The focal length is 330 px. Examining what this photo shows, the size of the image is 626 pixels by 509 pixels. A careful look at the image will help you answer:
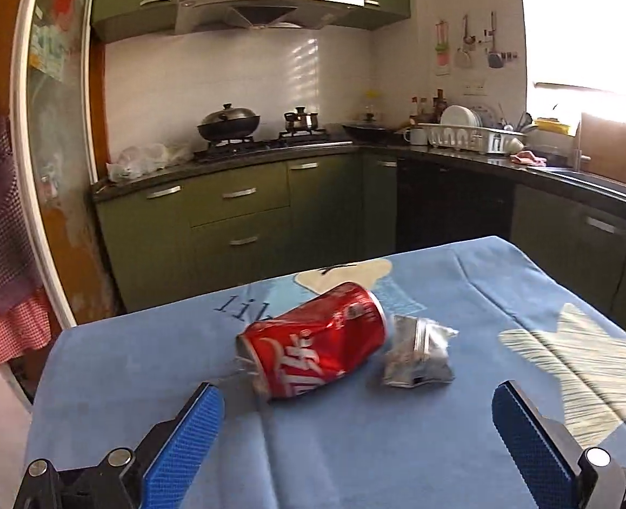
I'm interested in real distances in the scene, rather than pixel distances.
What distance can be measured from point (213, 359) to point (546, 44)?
1.757 m

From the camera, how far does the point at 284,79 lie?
1.847 meters

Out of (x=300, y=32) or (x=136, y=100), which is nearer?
(x=136, y=100)

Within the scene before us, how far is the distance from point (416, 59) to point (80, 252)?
195.4 centimetres

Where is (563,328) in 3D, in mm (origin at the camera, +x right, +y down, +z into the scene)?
(268, 72, 278)

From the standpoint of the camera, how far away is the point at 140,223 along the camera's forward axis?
129.7cm

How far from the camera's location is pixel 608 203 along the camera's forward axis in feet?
1.933

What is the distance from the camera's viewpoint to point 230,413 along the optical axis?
22.9cm

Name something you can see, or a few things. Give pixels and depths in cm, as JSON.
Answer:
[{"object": "blue tablecloth", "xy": [383, 480], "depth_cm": 16.6}, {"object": "crumpled silver wrapper", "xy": [417, 353], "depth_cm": 24.0}, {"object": "crushed red cola can", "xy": [312, 348], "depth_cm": 22.6}]

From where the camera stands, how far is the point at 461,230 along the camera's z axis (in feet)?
3.712

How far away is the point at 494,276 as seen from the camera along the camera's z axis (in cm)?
38.8

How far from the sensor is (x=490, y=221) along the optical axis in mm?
993

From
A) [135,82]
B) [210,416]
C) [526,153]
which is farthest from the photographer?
[135,82]

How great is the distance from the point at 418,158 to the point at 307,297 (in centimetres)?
108.9

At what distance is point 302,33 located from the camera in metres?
1.780

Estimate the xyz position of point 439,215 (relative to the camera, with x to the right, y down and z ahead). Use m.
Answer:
(0.485, -0.160, 1.220)

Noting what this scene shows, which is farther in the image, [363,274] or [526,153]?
[526,153]

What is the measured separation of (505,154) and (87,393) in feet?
5.070
